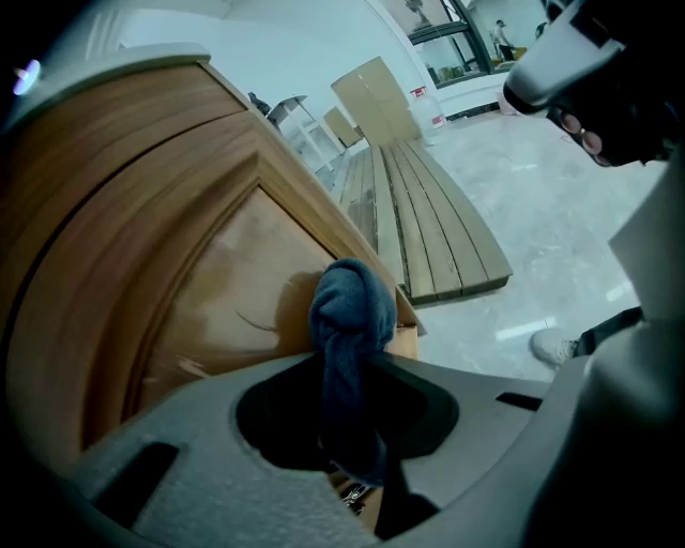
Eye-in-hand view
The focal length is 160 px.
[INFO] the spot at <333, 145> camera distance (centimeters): 152.8
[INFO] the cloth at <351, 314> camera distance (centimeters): 9.7
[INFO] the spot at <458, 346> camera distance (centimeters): 43.2
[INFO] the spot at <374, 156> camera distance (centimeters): 125.0
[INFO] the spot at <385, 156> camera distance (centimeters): 133.9
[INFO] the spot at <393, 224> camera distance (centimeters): 64.1
